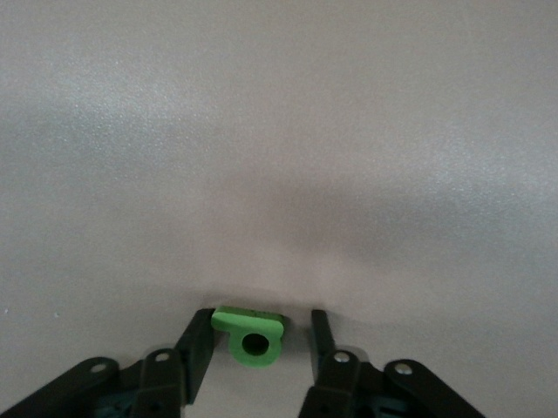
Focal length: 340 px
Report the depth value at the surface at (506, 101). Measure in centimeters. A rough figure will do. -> 14
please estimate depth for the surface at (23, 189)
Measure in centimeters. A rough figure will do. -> 15
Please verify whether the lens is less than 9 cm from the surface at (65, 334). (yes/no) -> No
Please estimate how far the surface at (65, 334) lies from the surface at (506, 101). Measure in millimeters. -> 223
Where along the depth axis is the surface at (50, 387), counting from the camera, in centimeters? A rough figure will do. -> 10
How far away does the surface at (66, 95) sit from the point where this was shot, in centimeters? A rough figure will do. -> 14
